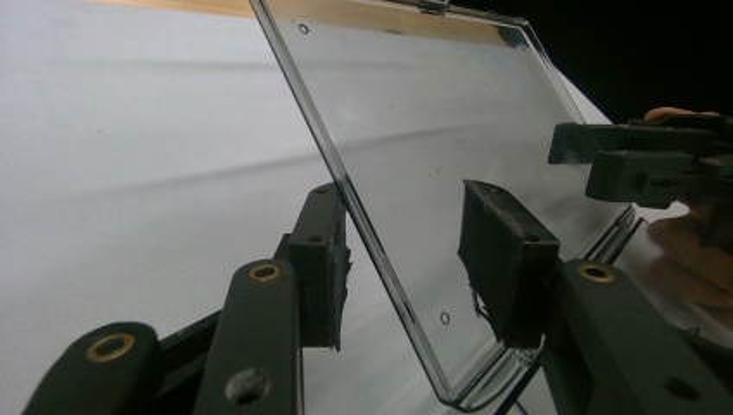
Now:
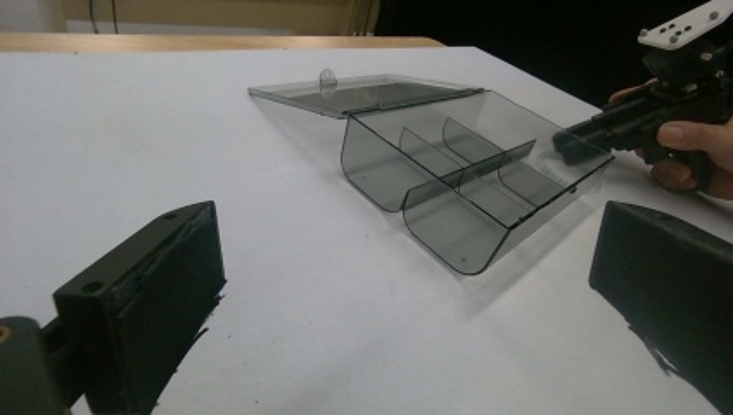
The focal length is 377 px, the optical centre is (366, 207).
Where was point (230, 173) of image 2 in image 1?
out of view
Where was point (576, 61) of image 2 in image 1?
[621, 78]
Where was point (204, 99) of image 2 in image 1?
[84, 176]
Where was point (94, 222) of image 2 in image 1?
out of view
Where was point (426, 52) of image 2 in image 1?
[489, 55]
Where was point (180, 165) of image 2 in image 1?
out of view
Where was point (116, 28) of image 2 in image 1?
out of view
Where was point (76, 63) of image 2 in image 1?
out of view
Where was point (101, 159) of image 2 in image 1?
out of view
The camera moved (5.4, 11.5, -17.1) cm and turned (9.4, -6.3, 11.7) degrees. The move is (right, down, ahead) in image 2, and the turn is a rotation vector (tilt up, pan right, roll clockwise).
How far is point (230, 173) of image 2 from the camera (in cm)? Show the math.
In image 1: out of view, so can't triangulate
Estimated depth ≈ 23.7 cm
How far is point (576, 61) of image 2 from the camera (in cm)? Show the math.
In image 1: (621, 78)
Lens distortion: small
Without the rotation = (621, 78) rotated by (-9.4, 6.3, -11.7) degrees = (643, 83)
Parallax in x = 643 - 576 = 67 px
Pixels from centre = 643 - 366 = 277 px
Depth = (focal length × move right - pixels from centre × move ahead) / parallax = (377 × 5.4 - 277 × (-17.1)) / 67 = (2035.8 - (-4736.7)) / 67 = 6772.5 / 67 = 101.1 cm
